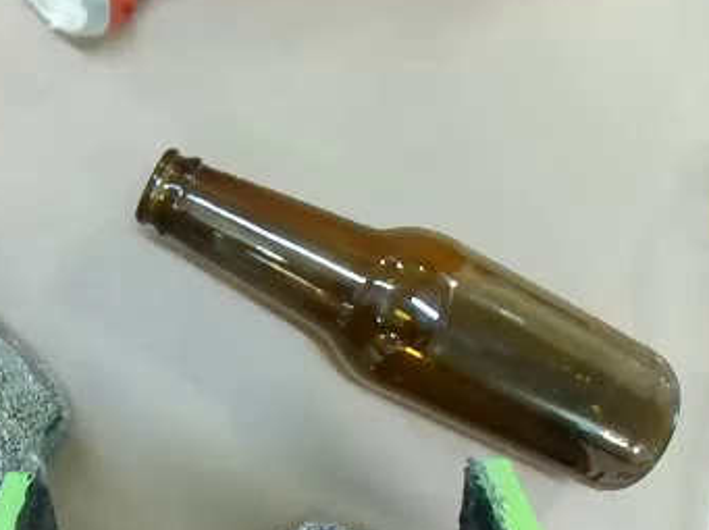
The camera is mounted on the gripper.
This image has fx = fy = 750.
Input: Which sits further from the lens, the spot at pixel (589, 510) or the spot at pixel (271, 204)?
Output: The spot at pixel (589, 510).
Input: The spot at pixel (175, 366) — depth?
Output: 24.5 centimeters.
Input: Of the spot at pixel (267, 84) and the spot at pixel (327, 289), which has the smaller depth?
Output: The spot at pixel (327, 289).
